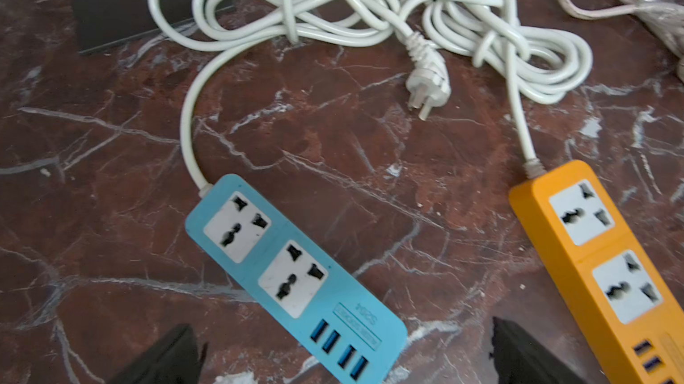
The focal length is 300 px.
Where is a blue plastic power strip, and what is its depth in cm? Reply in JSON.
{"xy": [347, 328], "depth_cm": 18.6}
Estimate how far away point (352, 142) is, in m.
0.250
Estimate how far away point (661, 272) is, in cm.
22.7
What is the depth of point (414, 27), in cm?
28.0
